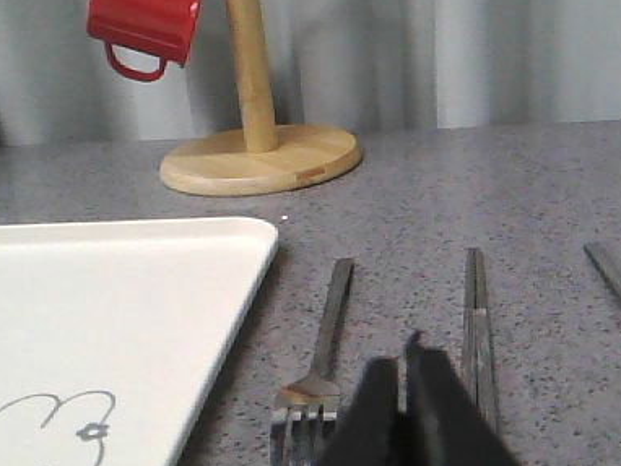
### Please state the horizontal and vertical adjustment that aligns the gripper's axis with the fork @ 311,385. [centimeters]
Left: 3.4 cm, down: 9.6 cm.

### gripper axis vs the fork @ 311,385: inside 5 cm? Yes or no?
No.

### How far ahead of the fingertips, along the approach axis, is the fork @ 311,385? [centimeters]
About 14.9 cm.

